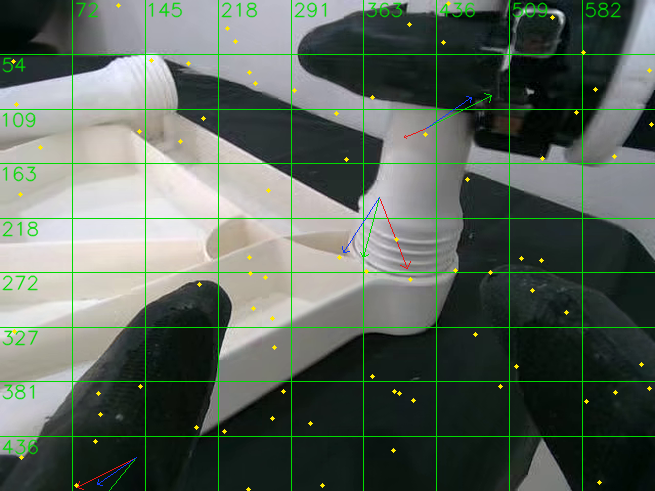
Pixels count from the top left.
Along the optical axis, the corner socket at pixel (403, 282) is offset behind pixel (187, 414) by 5.5 inches.
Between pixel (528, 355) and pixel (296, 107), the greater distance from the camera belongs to pixel (296, 107).
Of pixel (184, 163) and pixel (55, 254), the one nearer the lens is pixel (55, 254).
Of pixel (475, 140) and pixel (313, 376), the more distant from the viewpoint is pixel (313, 376).
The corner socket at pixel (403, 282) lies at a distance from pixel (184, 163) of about 11.0 inches.
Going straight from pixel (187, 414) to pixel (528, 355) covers 2.5 inches.
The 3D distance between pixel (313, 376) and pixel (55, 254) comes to 5.6 inches.
